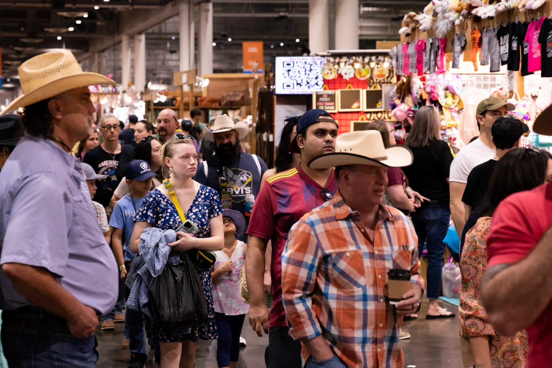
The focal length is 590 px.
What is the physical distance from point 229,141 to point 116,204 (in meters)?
1.05

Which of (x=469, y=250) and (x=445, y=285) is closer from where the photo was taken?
(x=469, y=250)

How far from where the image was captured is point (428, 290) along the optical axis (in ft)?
19.5

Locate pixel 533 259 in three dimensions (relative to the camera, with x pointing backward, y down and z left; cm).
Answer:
(-117, 15, -51)

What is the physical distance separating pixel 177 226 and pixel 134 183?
1199mm

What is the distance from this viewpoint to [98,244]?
2.00m

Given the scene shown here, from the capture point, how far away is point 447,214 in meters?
5.92

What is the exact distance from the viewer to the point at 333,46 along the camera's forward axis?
22234 mm

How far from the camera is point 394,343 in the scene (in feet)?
7.04

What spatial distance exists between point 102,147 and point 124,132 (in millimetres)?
2795

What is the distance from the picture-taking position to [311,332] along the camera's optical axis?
6.75 ft

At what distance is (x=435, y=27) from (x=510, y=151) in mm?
4770

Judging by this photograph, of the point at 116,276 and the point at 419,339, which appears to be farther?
the point at 419,339

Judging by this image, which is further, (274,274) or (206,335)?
(206,335)

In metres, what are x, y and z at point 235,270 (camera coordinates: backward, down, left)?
(-4.21, 0.62, 0.29)

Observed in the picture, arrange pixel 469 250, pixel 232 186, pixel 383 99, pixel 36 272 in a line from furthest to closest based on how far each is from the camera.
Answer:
1. pixel 383 99
2. pixel 232 186
3. pixel 469 250
4. pixel 36 272

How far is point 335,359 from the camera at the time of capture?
6.80 ft

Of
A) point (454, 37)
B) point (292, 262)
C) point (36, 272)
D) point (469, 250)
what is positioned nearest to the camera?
point (36, 272)

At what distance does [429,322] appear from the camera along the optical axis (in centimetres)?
583

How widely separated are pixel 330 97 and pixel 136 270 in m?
6.94

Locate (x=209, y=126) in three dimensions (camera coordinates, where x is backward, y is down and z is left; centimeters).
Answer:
(-1196, -116, 136)

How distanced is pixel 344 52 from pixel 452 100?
303 centimetres

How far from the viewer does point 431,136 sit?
5793 millimetres
